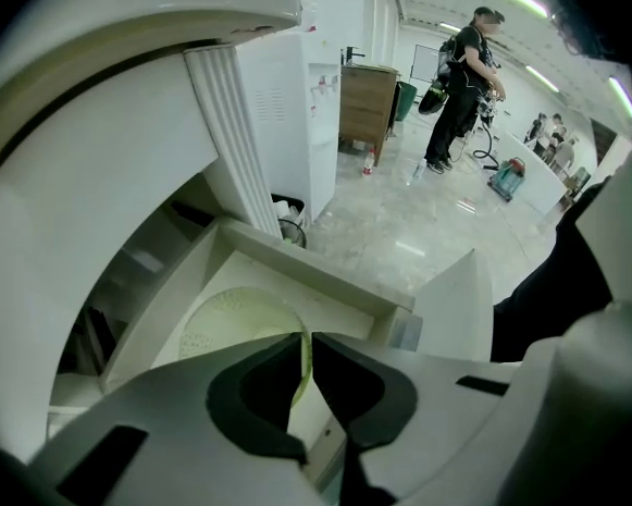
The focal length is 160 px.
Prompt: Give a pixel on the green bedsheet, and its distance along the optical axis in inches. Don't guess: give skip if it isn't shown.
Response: skip

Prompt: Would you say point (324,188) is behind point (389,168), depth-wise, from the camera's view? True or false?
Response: False

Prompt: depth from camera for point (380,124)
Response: 39.4 inches

